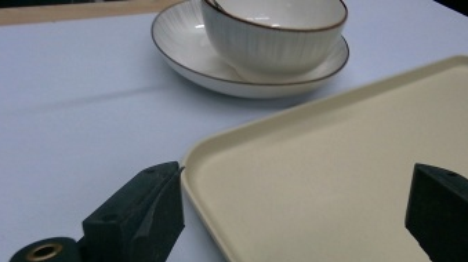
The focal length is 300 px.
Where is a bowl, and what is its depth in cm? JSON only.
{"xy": [274, 37], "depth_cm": 20.2}
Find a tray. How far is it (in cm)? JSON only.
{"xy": [297, 179], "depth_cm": 20.6}
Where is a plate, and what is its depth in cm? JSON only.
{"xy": [177, 31], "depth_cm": 29.3}
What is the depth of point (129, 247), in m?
0.065
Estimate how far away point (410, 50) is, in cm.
38.2
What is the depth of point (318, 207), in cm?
19.3
